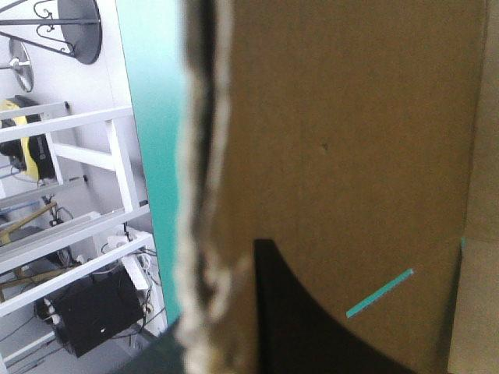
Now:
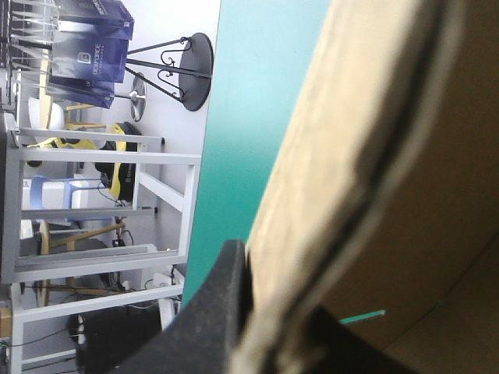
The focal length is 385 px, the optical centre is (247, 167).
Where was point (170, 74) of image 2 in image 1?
[51, 28]
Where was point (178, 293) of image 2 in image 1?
[138, 246]
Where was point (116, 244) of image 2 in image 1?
[54, 224]
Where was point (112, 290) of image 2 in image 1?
[69, 266]
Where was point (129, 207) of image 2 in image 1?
[54, 183]
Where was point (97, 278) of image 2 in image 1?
[47, 262]
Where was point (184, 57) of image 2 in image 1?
[60, 5]
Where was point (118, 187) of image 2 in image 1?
[35, 166]
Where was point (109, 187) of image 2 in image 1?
[24, 169]
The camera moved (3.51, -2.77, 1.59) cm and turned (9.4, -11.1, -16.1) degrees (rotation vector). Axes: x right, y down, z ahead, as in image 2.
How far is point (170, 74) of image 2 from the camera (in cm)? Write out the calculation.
In image 1: (51, 28)
Lens distortion: small
Without the rotation = (51, 28) rotated by (-9.4, 11.1, 16.1) degrees = (176, 69)
Disparity in x = 176 − 170 = 6 px, too small to triangulate
Depth by eye ≈ 236.9 cm
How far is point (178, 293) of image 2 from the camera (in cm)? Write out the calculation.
In image 1: (138, 246)
Lens distortion: small
Without the rotation = (138, 246) rotated by (-9.4, 11.1, 16.1) degrees = (185, 286)
Disparity in x = 185 − 178 = 7 px, too small to triangulate
Depth by eye ≈ 200.3 cm
